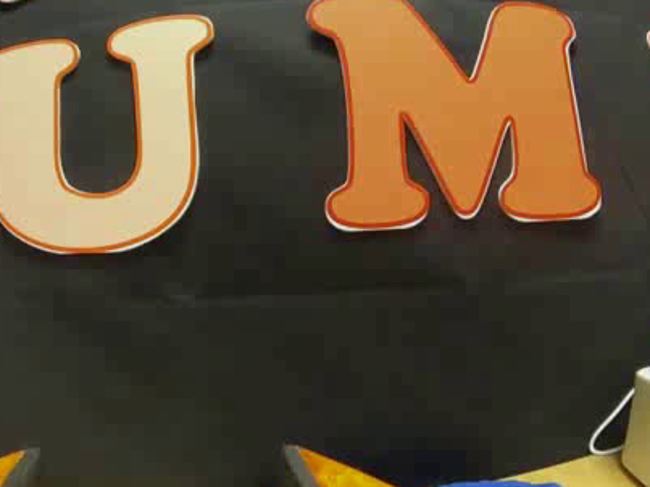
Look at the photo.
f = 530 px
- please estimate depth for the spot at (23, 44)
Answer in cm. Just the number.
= 53.3
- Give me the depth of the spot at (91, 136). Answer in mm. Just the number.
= 548
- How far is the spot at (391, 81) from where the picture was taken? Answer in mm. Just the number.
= 575
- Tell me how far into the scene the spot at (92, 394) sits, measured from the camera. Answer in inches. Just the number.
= 21.4
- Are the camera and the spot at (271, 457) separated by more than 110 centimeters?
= no
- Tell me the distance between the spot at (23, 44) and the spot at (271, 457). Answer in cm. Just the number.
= 67.8
